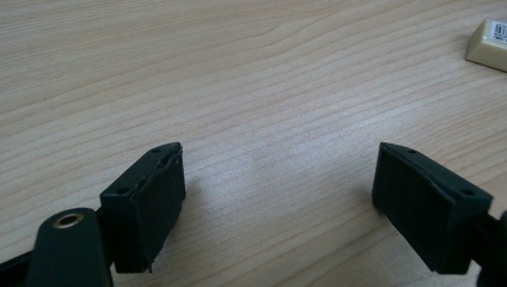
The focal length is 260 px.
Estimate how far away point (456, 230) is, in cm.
6.1
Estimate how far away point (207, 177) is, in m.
0.107
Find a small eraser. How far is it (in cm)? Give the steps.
Location: (490, 42)
Edge pixels: (486, 19), (486, 65)
Size in pixels = 65 - 19 = 46 px
Physical size ~ 2.4 cm
Distance from the camera = focal length * physical size / size in pixels = 260 * 2.4 / 46 = 13.6 cm
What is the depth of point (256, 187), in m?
0.105
